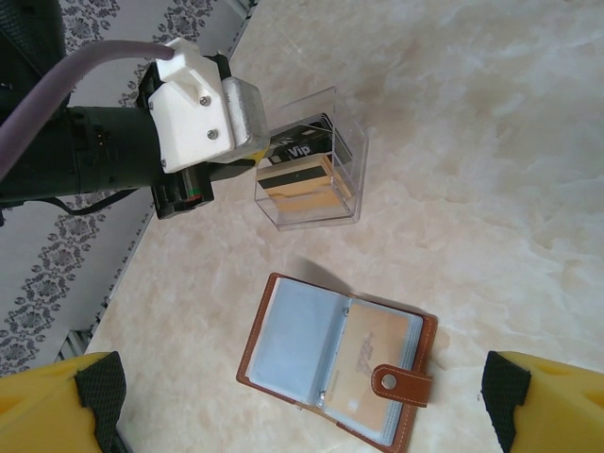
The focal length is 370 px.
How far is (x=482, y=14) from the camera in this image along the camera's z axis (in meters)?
0.352

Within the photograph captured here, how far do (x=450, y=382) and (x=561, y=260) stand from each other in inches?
4.37

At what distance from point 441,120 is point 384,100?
7.6 cm

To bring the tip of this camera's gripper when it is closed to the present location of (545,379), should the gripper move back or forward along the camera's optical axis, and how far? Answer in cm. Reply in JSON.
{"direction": "back", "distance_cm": 2.0}

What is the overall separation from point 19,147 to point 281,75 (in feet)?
1.576

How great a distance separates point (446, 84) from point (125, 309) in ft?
1.776

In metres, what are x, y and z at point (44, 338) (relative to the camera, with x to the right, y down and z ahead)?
(-0.459, 0.192, 0.655)

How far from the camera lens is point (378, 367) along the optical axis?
25.1cm

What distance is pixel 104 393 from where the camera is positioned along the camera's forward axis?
0.086m

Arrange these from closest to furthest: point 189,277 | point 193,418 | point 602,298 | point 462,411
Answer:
1. point 602,298
2. point 462,411
3. point 193,418
4. point 189,277

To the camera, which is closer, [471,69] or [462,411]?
[462,411]

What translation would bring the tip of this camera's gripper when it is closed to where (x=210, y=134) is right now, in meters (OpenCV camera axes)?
(-0.055, -0.093, 0.128)

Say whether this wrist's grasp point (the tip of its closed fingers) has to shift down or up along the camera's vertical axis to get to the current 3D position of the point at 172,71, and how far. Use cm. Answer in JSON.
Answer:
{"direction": "up", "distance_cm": 12.1}

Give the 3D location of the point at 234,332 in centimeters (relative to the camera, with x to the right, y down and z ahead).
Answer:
(-7.5, 11.3, 41.2)

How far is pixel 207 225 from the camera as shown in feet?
1.712

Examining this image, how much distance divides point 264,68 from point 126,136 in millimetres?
389

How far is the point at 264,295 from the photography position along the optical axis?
348 mm

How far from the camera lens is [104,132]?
0.234 metres

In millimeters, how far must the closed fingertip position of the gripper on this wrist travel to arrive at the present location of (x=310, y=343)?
236

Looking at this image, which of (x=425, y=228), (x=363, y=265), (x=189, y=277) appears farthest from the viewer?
(x=189, y=277)

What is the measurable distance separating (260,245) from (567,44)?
0.338 metres

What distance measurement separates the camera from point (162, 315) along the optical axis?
510mm

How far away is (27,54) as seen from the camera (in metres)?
0.184

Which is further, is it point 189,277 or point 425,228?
point 189,277

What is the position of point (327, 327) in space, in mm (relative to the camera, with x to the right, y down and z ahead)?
(22, 84, 319)

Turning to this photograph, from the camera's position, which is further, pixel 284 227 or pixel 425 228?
pixel 284 227

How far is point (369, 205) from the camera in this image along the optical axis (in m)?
0.357
